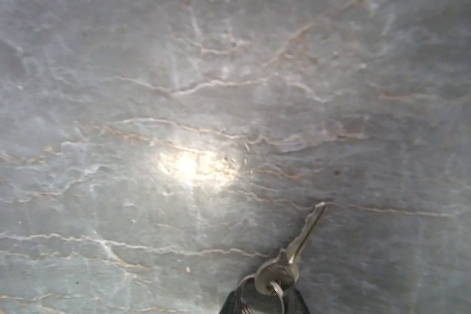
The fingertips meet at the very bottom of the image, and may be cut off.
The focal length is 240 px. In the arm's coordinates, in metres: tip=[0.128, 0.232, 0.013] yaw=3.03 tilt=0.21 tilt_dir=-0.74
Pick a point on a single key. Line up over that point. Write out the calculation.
Single key: pixel (292, 254)
Spot straight below the gripper: (263, 296)
Gap right in the image ≈ 0.011 m
Gap up in the image ≈ 0.020 m
Image right, in the arm's axes = (cos(yaw), sin(yaw)) = (cos(3.03), sin(3.03)) = (-0.994, 0.111)
Image up, in the arm's axes = (-sin(yaw), cos(yaw)) = (-0.111, -0.994)
Move = gap right · image right + gap up · image up = 0.011 · (-0.994, 0.111) + 0.020 · (-0.111, -0.994) = (-0.013, -0.019) m
Goal = tip + move = (0.128, 0.232) + (-0.013, -0.019) = (0.115, 0.213) m
Length of the move = √((-0.013)² + (-0.019)²) = 0.023 m
Lined up before moving (within 0.02 m)? 0.023 ≥ 0.02, so no
